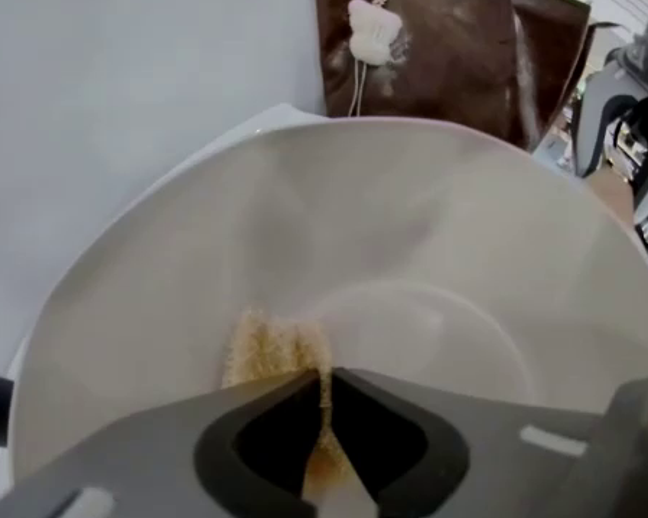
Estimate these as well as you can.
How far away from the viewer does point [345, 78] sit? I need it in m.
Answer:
Depth: 0.270 meters.
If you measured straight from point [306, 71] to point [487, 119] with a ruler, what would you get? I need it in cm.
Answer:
About 25.9 centimeters.
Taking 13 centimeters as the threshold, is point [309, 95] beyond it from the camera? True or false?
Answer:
True.
